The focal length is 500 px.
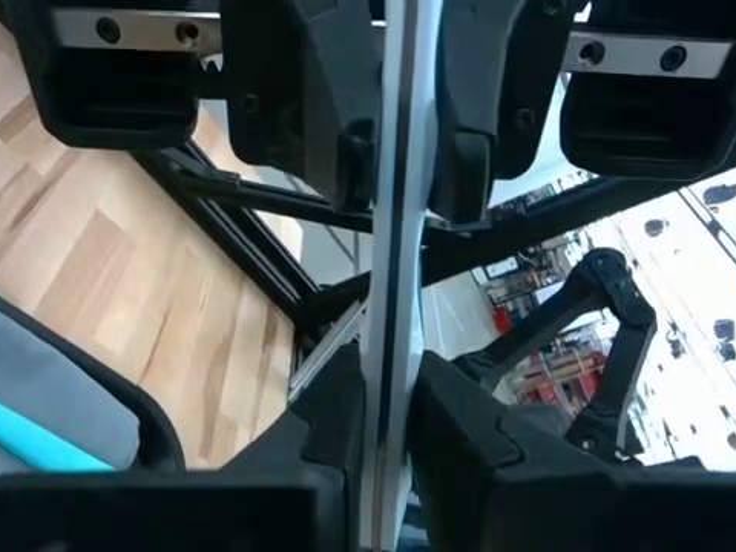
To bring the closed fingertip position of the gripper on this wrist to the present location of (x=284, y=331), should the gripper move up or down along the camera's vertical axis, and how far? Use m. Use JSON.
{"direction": "down", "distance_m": 0.047}

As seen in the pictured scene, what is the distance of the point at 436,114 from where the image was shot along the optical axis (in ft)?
0.22

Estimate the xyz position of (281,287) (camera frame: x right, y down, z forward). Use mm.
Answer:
(-104, 14, 588)

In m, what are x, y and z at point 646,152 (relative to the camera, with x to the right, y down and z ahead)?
(0.078, -0.035, 0.144)

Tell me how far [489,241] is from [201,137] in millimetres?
351

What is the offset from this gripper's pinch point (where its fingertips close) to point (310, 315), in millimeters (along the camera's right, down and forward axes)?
(-76, 29, 507)

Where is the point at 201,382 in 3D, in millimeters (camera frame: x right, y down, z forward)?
(-148, 95, 431)

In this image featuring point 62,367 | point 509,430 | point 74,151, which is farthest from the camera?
point 74,151

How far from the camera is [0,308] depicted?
10.51 inches

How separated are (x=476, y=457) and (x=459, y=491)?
0.01m

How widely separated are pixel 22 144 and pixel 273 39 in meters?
0.33

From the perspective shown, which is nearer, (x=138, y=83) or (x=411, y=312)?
(x=411, y=312)

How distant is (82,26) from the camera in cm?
11.8

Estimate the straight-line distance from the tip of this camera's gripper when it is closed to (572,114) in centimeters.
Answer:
9.2

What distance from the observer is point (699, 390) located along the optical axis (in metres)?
2.88

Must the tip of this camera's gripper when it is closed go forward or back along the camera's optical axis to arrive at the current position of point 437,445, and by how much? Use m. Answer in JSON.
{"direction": "back", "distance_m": 0.030}

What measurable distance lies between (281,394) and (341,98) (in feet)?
1.66

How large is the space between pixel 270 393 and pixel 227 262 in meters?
0.15

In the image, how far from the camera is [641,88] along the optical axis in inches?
5.51

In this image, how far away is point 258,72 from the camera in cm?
11.4

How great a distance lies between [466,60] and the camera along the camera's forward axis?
7.3cm

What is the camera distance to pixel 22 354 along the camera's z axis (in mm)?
273

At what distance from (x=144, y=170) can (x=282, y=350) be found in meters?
0.25

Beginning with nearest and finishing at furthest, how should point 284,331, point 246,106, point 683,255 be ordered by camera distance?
point 246,106, point 284,331, point 683,255

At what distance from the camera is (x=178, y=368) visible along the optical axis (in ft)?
1.35

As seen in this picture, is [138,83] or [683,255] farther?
[683,255]

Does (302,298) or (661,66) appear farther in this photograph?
(302,298)
